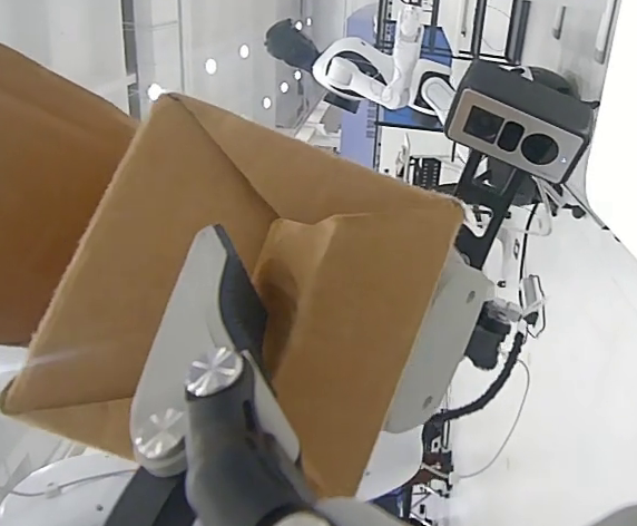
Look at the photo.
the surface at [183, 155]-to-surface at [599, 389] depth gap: 202.2 cm
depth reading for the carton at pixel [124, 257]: 15.0 cm
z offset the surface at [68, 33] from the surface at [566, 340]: 297.0 cm
